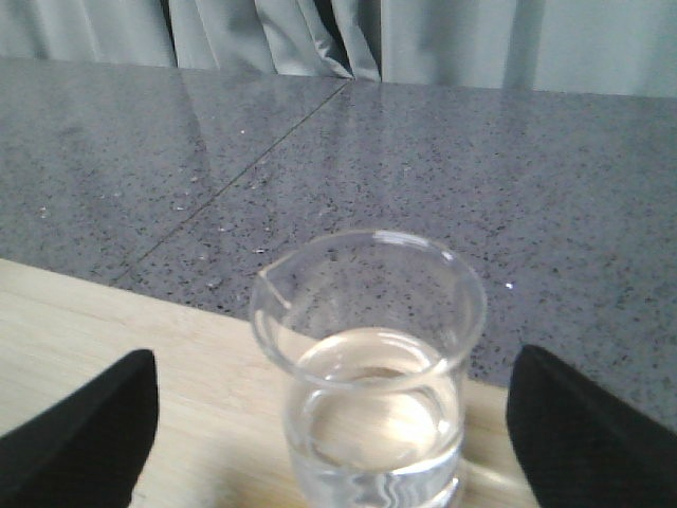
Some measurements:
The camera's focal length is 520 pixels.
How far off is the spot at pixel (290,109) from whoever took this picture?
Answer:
423 mm.
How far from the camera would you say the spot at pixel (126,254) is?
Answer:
Depth: 263 mm.
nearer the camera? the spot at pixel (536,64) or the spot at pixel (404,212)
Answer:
The closer one is the spot at pixel (404,212).
